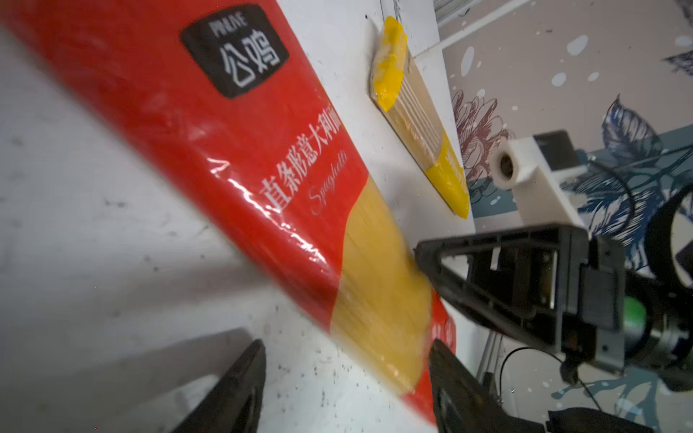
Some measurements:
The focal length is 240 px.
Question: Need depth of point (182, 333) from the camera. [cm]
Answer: 7.9 centimetres

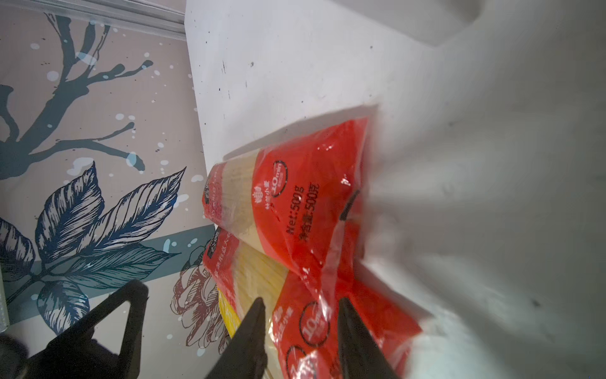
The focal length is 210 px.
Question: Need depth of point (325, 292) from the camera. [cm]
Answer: 10.7 centimetres

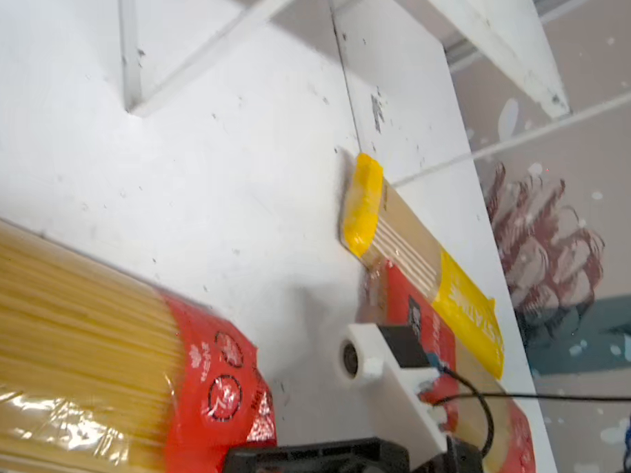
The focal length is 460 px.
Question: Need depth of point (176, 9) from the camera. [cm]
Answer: 32.8 centimetres

